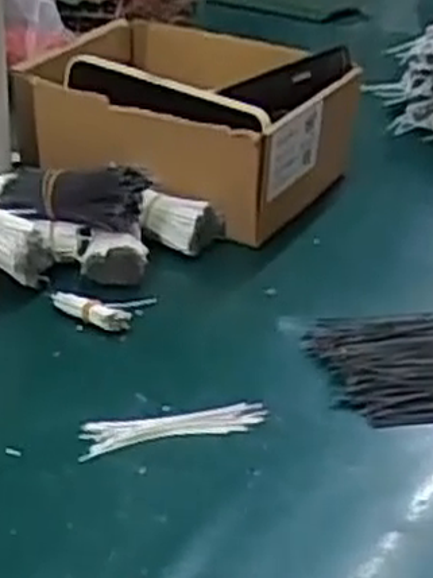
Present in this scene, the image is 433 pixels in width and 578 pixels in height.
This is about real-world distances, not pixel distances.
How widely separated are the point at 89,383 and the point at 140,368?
1.22 inches

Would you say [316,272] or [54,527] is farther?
[316,272]

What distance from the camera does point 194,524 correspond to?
1.460 feet

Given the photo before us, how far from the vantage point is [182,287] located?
25.16 inches

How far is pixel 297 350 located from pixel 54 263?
0.17 meters

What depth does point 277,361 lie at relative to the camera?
566 millimetres

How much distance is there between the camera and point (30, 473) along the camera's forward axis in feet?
1.54

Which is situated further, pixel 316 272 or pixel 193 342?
pixel 316 272

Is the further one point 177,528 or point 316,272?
point 316,272

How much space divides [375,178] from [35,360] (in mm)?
353

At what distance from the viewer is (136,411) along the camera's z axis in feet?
1.70

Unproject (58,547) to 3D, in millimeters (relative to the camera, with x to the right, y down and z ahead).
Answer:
(-70, 116, 427)

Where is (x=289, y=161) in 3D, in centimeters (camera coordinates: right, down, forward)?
(4.9, -8.7, 69.5)

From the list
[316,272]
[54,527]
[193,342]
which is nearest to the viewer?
[54,527]

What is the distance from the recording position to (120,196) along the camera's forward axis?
62.2 centimetres

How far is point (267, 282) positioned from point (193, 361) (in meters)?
0.11

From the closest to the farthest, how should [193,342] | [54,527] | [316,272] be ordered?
[54,527] < [193,342] < [316,272]

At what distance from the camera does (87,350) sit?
22.56 inches

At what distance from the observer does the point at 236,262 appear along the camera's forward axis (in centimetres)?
67.3

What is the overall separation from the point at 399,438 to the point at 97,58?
0.36 meters

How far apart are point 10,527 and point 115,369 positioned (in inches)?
5.44

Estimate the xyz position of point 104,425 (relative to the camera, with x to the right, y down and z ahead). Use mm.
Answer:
(-58, 71, 503)

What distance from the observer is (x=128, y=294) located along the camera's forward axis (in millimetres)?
616
